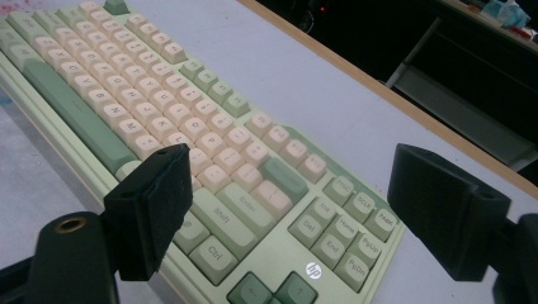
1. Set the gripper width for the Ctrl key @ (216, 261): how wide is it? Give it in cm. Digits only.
2.2
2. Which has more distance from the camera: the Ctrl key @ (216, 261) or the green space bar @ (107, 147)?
green space bar
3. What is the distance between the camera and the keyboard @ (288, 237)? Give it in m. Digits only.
0.180
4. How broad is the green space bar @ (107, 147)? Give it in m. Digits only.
0.016
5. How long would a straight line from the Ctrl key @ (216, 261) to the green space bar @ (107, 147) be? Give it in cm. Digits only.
10.2
